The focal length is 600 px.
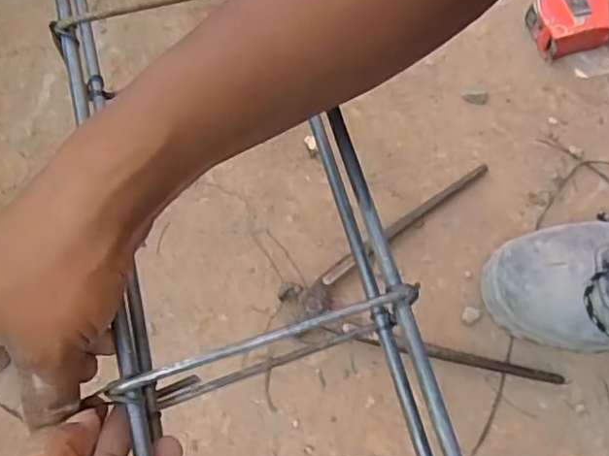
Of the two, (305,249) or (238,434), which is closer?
(238,434)

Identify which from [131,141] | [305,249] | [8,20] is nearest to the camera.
[131,141]

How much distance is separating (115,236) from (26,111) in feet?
1.461

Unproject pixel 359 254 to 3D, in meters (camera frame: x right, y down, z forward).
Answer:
(0.031, 0.015, 0.337)

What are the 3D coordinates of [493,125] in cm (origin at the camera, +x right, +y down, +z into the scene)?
(19.1, -10.4, 60.3)

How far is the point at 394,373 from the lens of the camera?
31.5 cm

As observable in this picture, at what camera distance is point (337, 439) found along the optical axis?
496 mm

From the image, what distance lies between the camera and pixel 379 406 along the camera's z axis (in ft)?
1.659

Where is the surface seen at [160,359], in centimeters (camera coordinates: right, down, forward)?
(-12.3, 11.2, 51.3)

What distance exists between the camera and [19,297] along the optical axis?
21.0 centimetres

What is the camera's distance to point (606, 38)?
63.8 cm

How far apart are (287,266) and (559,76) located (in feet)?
1.148

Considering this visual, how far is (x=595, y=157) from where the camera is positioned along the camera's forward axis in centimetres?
58.8

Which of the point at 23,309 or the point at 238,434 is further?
the point at 238,434

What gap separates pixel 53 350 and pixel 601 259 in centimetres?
43.3

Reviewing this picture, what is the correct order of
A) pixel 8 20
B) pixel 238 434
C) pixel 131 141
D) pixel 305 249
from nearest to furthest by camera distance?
1. pixel 131 141
2. pixel 238 434
3. pixel 305 249
4. pixel 8 20

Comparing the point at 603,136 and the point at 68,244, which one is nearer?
the point at 68,244

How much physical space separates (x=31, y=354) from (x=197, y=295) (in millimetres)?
321

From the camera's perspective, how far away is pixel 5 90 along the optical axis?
605 mm

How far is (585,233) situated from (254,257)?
0.940 feet

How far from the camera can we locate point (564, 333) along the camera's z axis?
48.6 centimetres

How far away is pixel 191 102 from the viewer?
21.4 centimetres

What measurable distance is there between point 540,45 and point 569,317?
0.302m
